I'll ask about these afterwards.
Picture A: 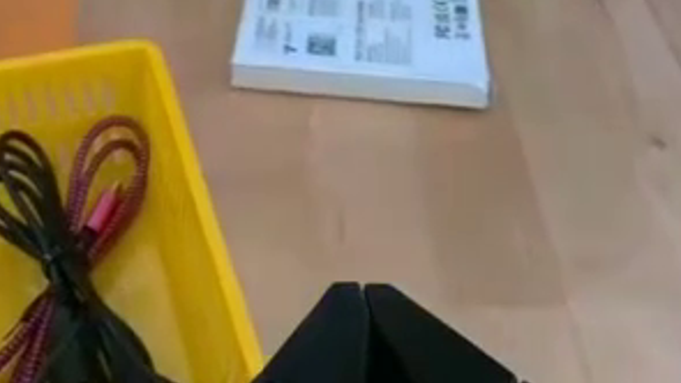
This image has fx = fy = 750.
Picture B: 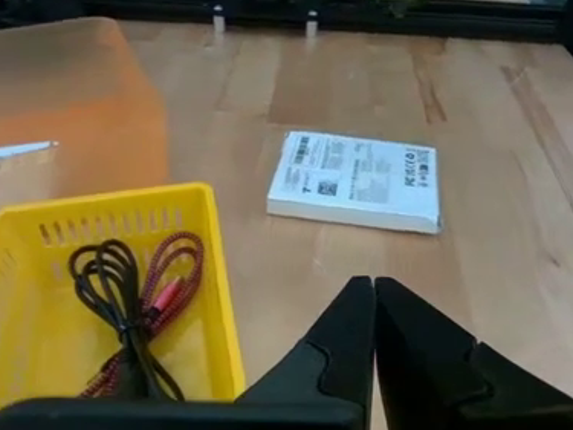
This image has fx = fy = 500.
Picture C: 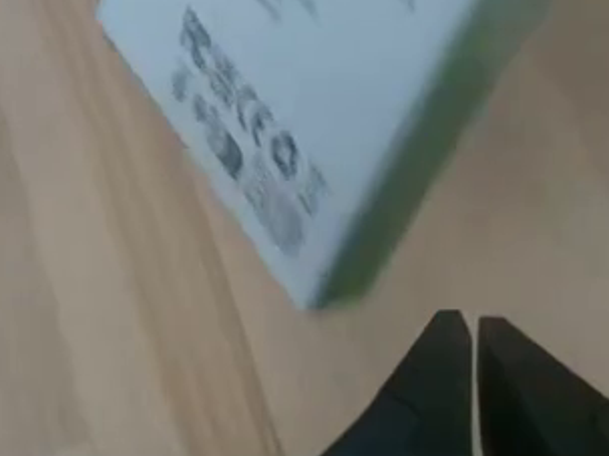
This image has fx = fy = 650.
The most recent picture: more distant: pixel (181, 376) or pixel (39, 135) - Pixel (39, 135)
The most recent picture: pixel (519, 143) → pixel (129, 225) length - 4.0 in
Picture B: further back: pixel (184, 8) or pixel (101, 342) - Pixel (184, 8)
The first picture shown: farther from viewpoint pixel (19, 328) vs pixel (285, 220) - Pixel (285, 220)
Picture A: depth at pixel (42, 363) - 8.9 in
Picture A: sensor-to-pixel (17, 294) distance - 10.1 in
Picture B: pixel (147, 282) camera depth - 10.9 in
